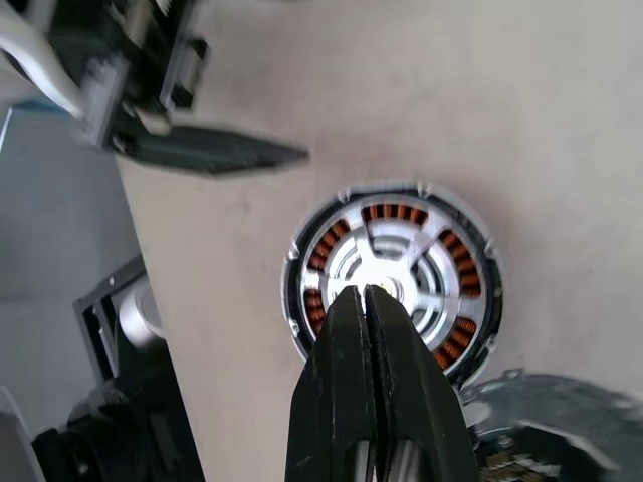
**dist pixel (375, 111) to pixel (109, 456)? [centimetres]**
Straight line: 33.4 centimetres.

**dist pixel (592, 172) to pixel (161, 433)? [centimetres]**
Straight line: 37.7 centimetres.

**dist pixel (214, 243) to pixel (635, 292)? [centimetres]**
Straight line: 18.6 centimetres.

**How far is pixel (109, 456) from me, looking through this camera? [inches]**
The depth is 12.5 inches.

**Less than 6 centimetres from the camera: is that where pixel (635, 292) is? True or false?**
false

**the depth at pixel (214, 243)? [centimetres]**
Its depth is about 21.8 centimetres.

